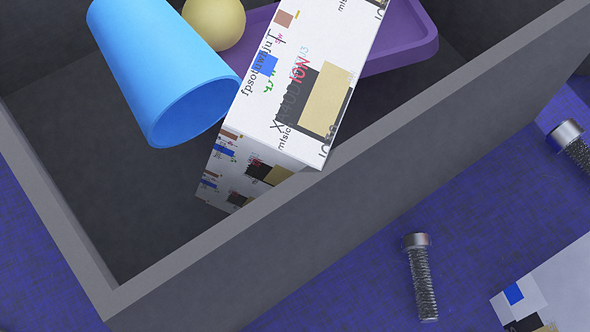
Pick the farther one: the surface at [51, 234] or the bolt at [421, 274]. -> the bolt at [421, 274]
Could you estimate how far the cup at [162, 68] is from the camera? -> roughly 0.374 m
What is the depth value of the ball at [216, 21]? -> roughly 0.527 m
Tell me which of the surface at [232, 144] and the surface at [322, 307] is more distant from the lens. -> the surface at [322, 307]
